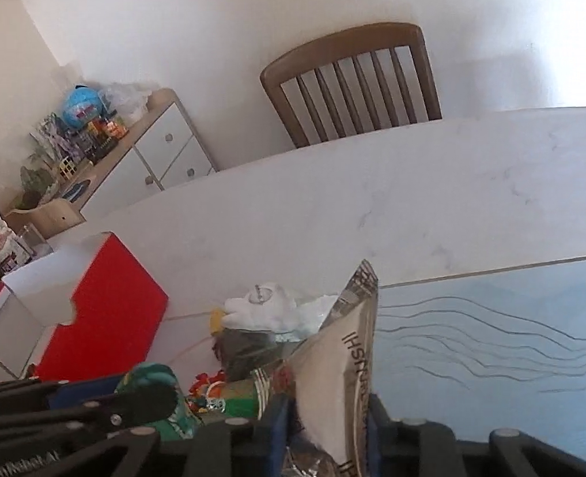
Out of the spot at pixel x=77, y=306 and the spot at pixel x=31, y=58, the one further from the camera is the spot at pixel x=31, y=58.
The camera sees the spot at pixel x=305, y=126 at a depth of 49 in.
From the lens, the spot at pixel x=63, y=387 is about 8 in away.
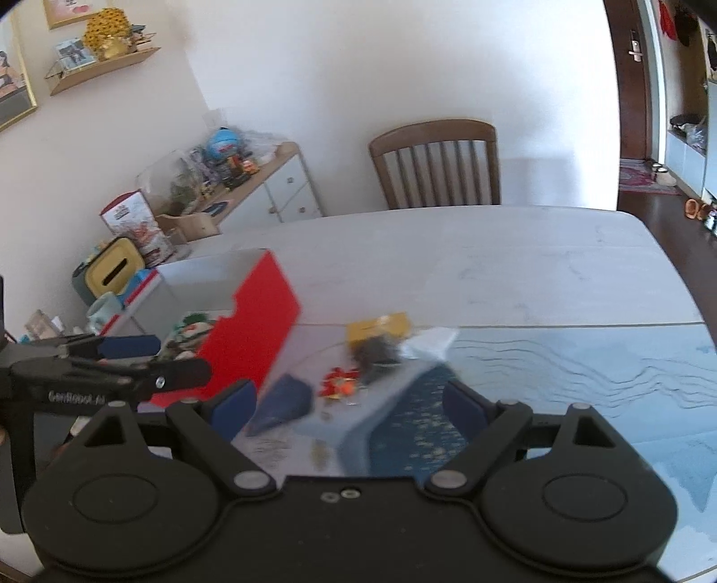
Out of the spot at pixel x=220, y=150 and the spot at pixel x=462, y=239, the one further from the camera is the spot at pixel x=220, y=150.
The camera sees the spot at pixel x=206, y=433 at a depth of 3 in.
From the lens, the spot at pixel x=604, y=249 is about 15 in away.
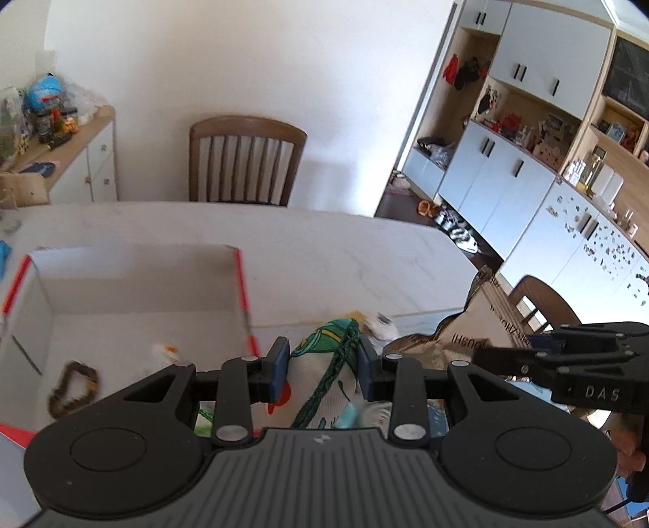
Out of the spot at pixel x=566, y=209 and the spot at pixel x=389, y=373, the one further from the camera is the spot at pixel x=566, y=209.
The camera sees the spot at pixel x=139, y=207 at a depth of 20 in.
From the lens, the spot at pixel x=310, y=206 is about 59 in away.
